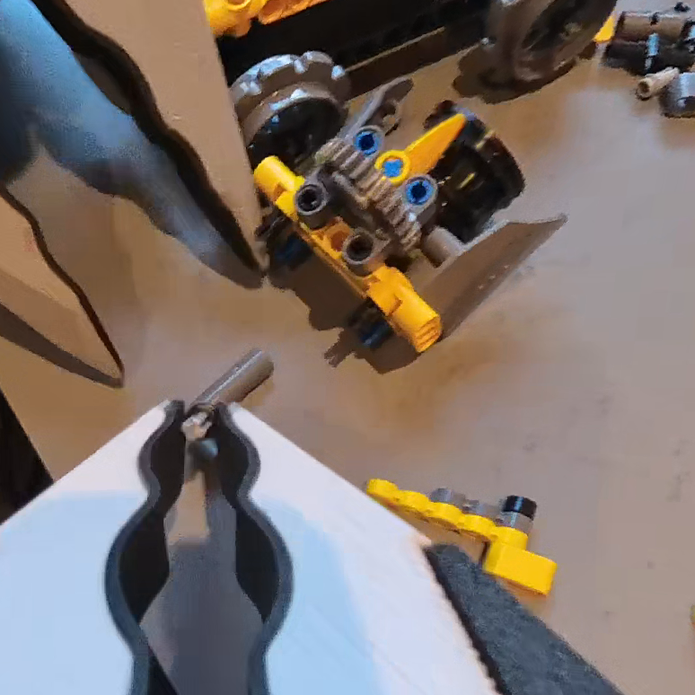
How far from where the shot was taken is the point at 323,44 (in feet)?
0.694

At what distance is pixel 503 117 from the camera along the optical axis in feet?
0.778

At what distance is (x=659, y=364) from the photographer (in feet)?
0.681

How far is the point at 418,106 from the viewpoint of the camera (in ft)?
0.774

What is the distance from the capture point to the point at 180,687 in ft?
0.511

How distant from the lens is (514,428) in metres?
0.195

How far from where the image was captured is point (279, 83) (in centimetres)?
18.5

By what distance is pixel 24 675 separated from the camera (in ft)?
0.220
